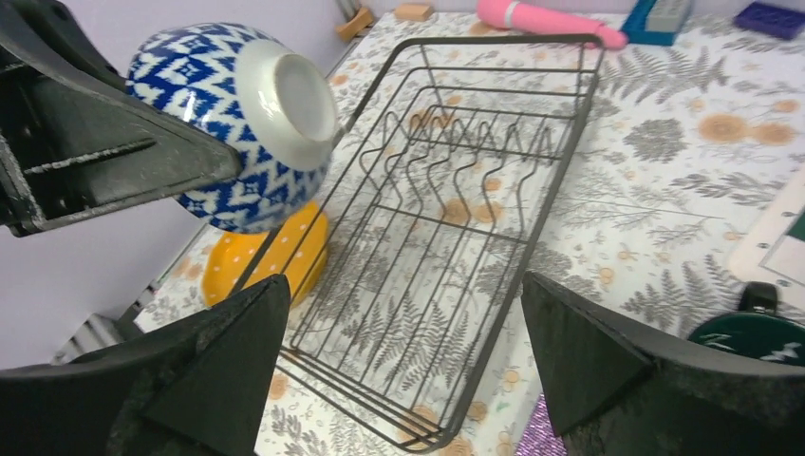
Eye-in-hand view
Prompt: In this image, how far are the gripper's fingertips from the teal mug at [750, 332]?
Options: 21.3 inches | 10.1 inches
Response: 10.1 inches

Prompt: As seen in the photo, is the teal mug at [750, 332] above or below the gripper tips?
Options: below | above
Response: below

